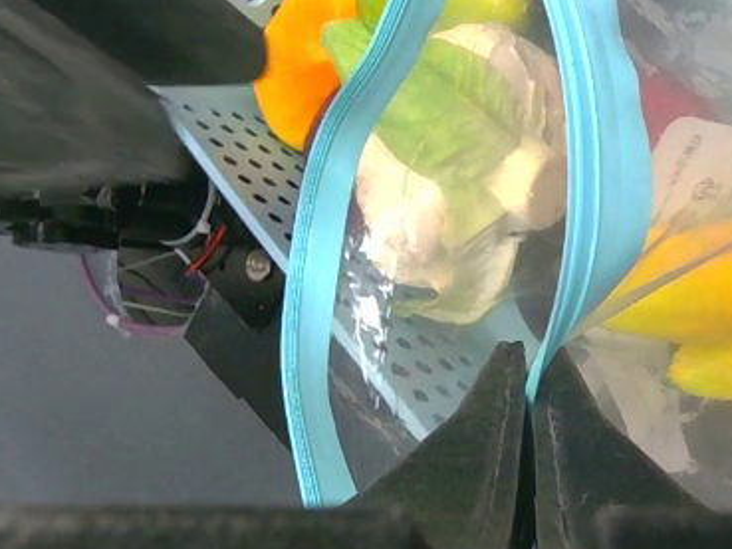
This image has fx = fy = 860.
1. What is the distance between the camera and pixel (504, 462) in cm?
9.2
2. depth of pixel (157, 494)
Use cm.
58.5
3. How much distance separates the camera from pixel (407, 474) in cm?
9.0
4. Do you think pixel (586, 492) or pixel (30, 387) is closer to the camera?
pixel (586, 492)
